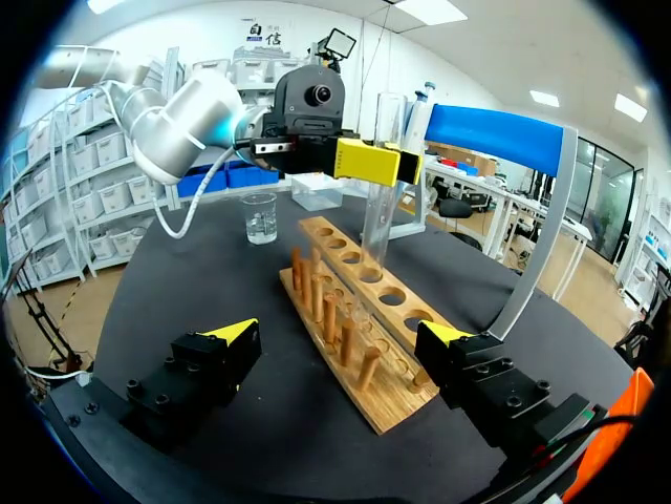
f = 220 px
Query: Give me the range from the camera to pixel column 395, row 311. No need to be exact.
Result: 15 cm
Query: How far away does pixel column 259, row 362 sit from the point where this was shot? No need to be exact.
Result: 19 cm
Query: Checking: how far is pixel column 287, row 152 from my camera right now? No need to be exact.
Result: 17 cm
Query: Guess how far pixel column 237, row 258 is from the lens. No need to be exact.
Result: 35 cm
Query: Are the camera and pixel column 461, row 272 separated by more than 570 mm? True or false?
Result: false
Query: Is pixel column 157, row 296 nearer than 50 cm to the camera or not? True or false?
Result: true
